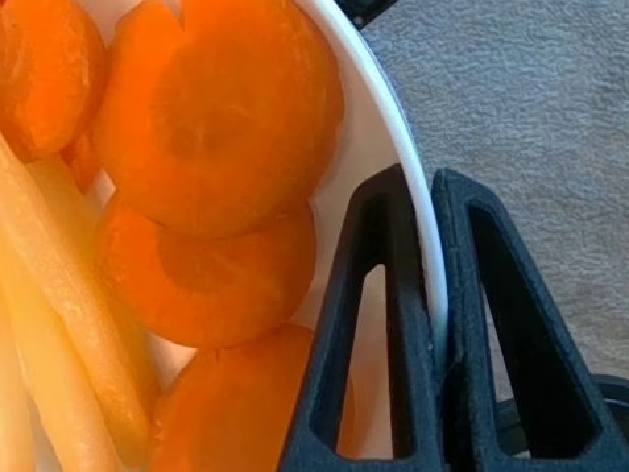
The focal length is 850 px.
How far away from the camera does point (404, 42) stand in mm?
709

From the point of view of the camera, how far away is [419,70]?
712 millimetres

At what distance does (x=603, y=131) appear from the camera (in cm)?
70.9

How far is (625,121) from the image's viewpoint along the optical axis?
705 millimetres

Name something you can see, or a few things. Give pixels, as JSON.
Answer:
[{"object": "scraps", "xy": [209, 104]}]

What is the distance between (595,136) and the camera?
0.710 meters

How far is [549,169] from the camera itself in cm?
72.1
